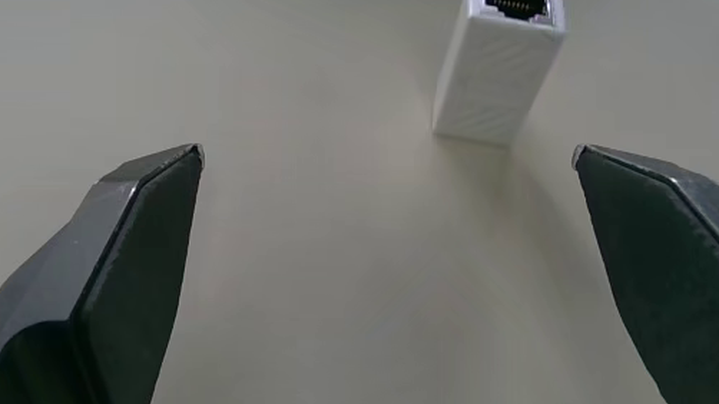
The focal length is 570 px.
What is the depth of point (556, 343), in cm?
10.0
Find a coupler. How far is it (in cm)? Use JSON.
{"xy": [500, 59], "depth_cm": 12.1}
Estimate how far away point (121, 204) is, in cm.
7.3
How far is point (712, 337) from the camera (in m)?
0.07
